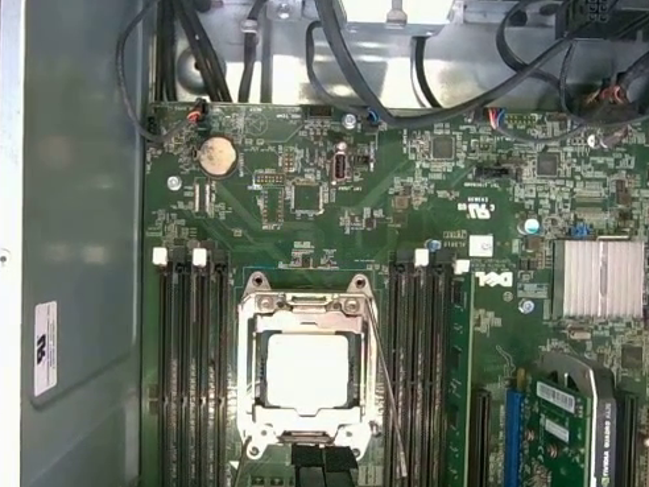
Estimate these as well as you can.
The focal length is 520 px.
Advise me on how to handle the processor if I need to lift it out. Release the retention levers first, then lift it straight up by its edges without touching the contacts.
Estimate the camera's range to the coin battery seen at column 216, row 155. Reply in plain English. Depth: 28.1 centimetres.
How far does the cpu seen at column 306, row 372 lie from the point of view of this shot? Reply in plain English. It's about 27.9 centimetres away.
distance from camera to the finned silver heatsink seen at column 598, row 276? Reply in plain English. About 29.0 centimetres from the camera.
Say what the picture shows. The picture shows the inside of an open computer, looking down at its motherboard.
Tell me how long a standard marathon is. A standard marathon is about 42.2 kilometres long.
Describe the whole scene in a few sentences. A green circuit board is mounted inside an open metal computer case. A square processor sits in a metal frame between two banks of long, dark memory slots, with a finned heatsink and a graphics card off to the right. Dark cables run across the top of the case.
